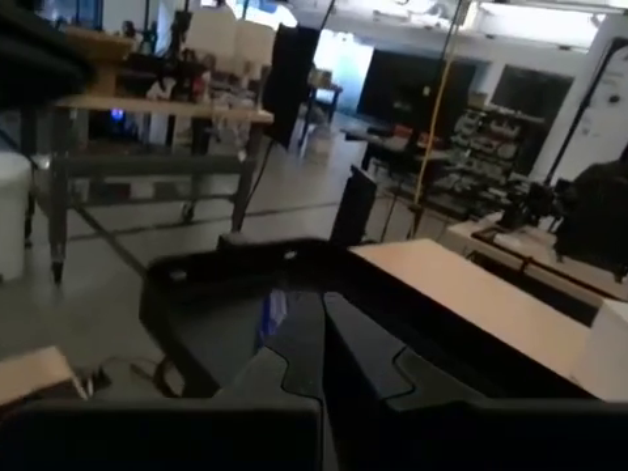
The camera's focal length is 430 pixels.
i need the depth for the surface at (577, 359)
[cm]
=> 114.8 centimeters
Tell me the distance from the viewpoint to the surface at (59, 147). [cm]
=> 192.2 centimeters
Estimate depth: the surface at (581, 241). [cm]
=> 213.2 centimeters
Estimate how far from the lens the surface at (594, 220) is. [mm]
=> 2096 millimeters
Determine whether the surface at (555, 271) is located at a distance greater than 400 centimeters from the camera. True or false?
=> false
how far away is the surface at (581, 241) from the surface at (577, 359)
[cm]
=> 118.8 centimeters
